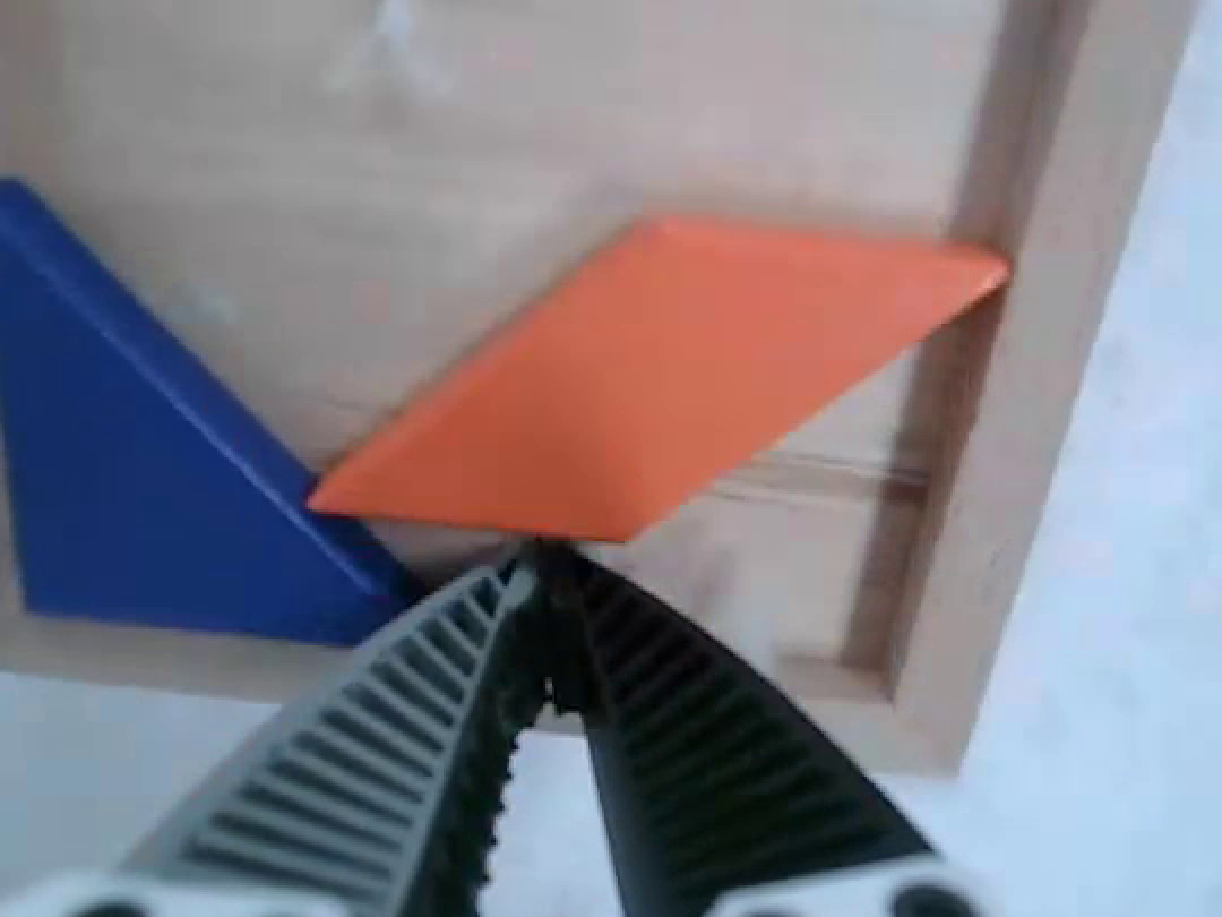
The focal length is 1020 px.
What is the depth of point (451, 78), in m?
0.102
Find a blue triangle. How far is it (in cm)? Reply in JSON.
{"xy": [134, 467], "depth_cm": 11.3}
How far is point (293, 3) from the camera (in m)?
0.100
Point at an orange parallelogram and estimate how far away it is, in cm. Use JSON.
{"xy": [675, 374], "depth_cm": 10.9}
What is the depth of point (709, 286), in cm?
10.4
